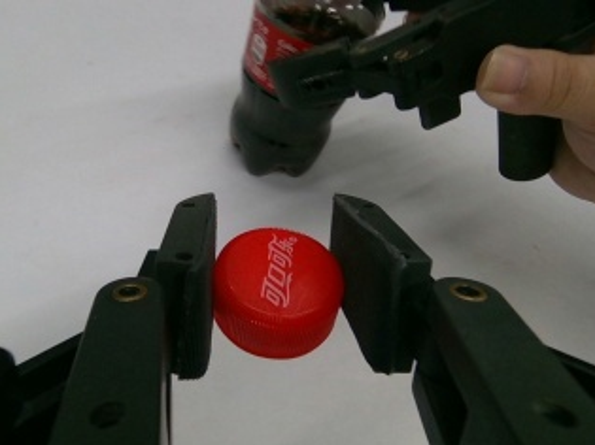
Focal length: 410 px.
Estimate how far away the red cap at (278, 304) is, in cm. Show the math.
True span ≈ 3.0 cm
Endpoints: (278, 229), (278, 357)
Apparent span = 357 − 229 = 128 px
Depth = focal length × true span ÷ apparent span = 410 × 3.0 ÷ 128 = 9.6 cm
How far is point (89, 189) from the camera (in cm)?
23.5
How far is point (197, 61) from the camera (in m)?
0.313
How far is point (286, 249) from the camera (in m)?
0.097
